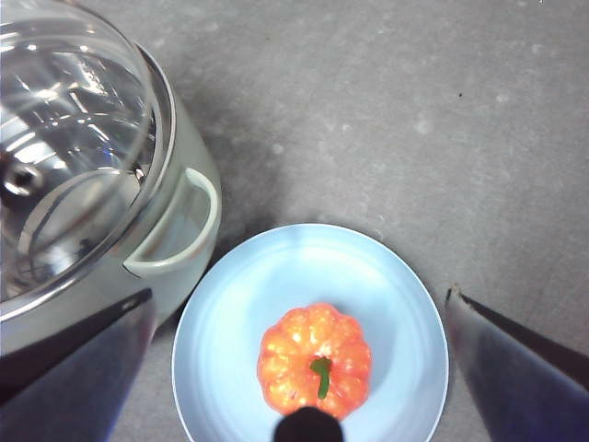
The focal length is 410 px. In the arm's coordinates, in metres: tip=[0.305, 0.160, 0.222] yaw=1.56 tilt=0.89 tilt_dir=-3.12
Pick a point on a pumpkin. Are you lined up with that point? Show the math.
Pumpkin: at (315, 362)
Where the gripper would land if lowered vertically: (307, 378)
Error right in the picture ≈ 0.005 m
Error up in the picture ≈ 0.009 m
Picture right, in the arm's axes = (cos(yaw), sin(yaw)) = (cos(1.56), sin(1.56)) = (0.011, 1.000)
Picture up, in the arm's axes = (-sin(yaw), cos(yaw)) = (-1.000, 0.011)
Move = error right × picture right + error up × picture up = 0.005 × (0.011, 1.000) + 0.009 × (-1.000, 0.011) = (-0.009, 0.005) m
Target = tip + move = (0.305, 0.160) + (-0.009, 0.005) = (0.296, 0.165) m
Length of the move = √((-0.009)² + 0.005²) = 0.010 m
Lined up (within 0.02 m)? 0.010 < 0.02, so yes
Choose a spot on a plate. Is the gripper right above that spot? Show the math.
Plate: at (231, 314)
Where the gripper would land if lowered vertically: (307, 378)
Error right in the picture ≈ -0.064 m
Error up in the picture ≈ 0.057 m
Picture right, in the arm's axes = (cos(yaw), sin(yaw)) = (cos(1.56), sin(1.56)) = (0.011, 1.000)
Picture up, in the arm's axes = (-sin(yaw), cos(yaw)) = (-1.000, 0.011)
Move = error right × picture right + error up × picture up = -0.064 × (0.011, 1.000) + 0.057 × (-1.000, 0.011) = (-0.058, -0.063) m
Target = tip + move = (0.305, 0.160) + (-0.058, -0.063) = (0.247, 0.097) m
Length of the move = √((-0.058)² + (-0.063)²) = 0.086 m
Lined up (within 0.02 m)? 0.086 ≥ 0.02, so no
